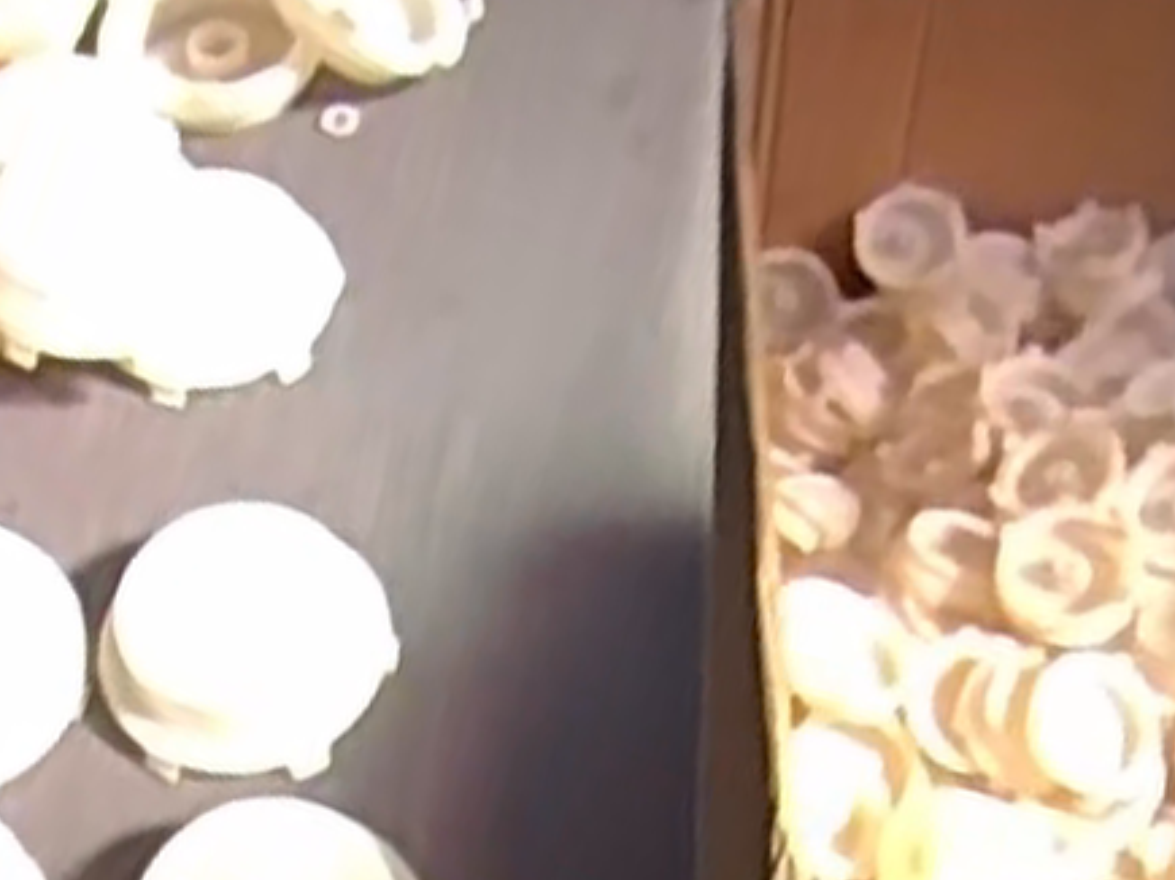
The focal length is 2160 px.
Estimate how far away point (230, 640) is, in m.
0.393
